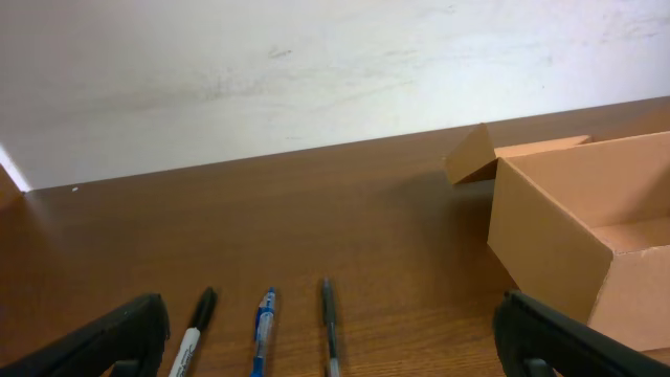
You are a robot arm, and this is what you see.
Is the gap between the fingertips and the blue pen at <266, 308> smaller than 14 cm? No.
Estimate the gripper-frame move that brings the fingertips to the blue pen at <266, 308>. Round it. In the gripper's own frame, the offset from the fingertips to the blue pen at <266, 308> is 6 cm left, 16 cm down and 15 cm forward.
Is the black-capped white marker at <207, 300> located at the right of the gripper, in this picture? No.
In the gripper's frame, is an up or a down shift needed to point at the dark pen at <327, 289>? In the gripper's own frame, pointing straight at the dark pen at <327, 289> requires the gripper to move down.
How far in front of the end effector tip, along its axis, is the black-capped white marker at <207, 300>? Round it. That'd be 17 cm.
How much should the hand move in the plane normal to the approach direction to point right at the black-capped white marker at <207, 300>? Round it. Move the gripper 12 cm left and 16 cm down.
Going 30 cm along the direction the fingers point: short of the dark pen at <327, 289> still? No.
